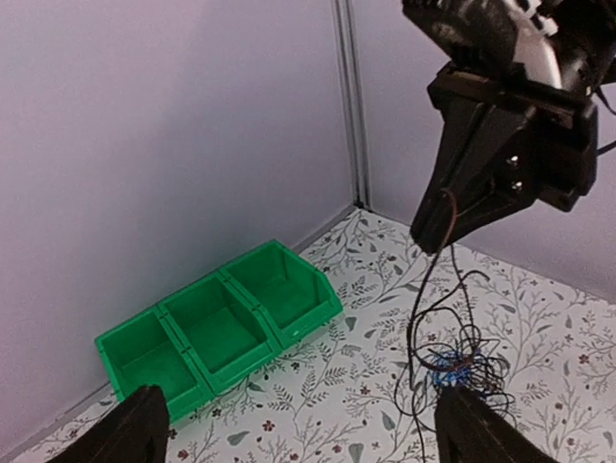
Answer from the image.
In this image, the depth of point (x=578, y=27) is roughly 186 mm.
Point (x=578, y=27) lies at a distance from point (x=146, y=21) of about 498 mm.
Of the pair point (x=227, y=255) and point (x=523, y=371), the one farther out is point (x=227, y=255).
Point (x=93, y=272) is at a depth of 524 mm.
When point (x=580, y=105) and point (x=84, y=207) are compared by camera distance, the farther is point (x=84, y=207).
The distance from the camera to point (x=146, y=21) is 452 mm.
